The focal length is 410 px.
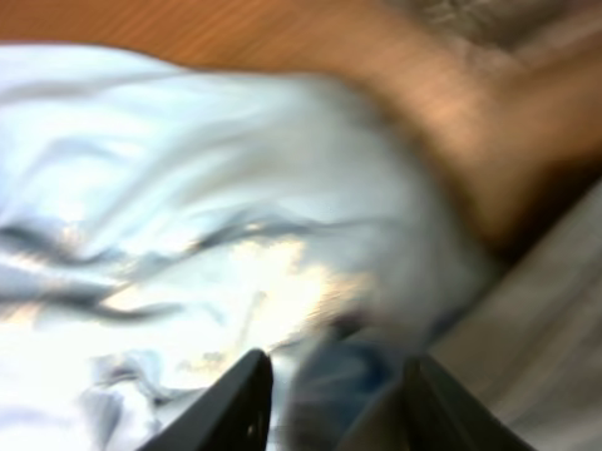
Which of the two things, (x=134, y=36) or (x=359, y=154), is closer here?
(x=359, y=154)

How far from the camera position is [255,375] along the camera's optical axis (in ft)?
0.267

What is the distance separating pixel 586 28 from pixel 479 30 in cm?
3.3

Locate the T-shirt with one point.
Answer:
[190, 226]

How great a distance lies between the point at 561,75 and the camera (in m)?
0.128

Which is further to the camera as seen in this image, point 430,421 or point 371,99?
point 371,99

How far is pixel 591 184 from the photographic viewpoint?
132 millimetres

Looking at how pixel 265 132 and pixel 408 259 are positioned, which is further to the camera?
pixel 265 132

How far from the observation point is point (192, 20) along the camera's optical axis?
188mm

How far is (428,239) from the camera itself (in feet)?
0.489

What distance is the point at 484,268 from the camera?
0.481 feet

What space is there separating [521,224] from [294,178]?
0.291ft

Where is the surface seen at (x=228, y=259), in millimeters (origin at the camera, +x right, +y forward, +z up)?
(-30, 176, -15)

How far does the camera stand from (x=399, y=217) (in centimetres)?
15.1

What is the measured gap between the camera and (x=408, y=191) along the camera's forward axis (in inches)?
5.90

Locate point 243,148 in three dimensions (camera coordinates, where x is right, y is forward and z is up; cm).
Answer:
(-2.4, 17.5, 3.3)

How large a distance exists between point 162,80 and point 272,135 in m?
0.062

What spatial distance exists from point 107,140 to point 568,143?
0.657 ft
